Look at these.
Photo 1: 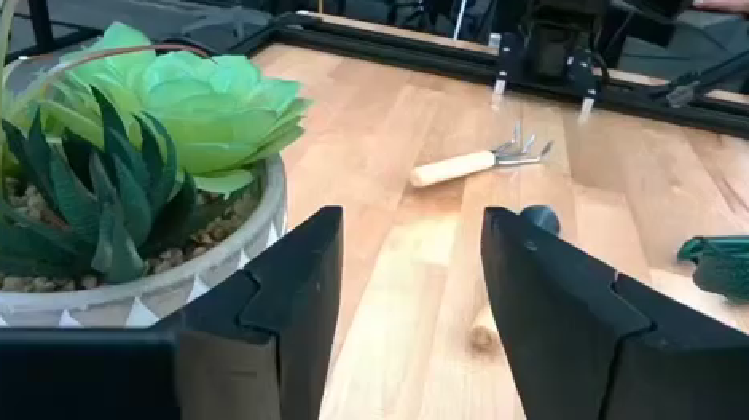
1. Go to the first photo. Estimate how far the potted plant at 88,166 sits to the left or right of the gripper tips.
89 mm to the left.
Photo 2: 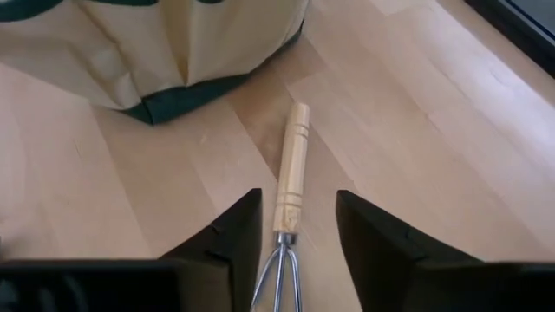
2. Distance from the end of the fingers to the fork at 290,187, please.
77 mm.
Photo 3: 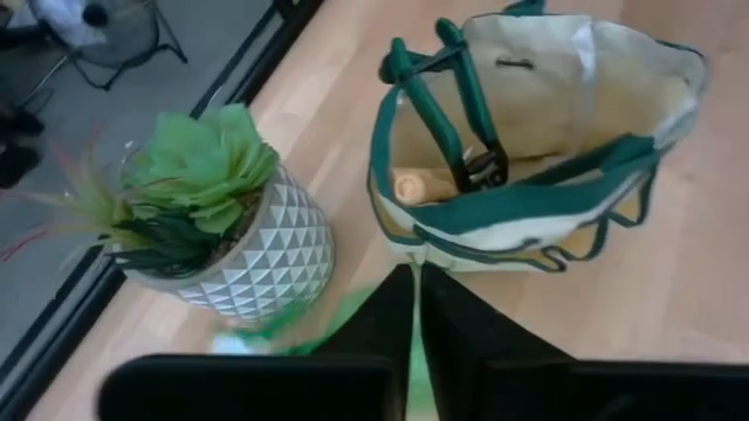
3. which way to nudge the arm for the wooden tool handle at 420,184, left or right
Right.
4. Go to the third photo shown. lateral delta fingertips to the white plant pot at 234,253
101 mm to the left.
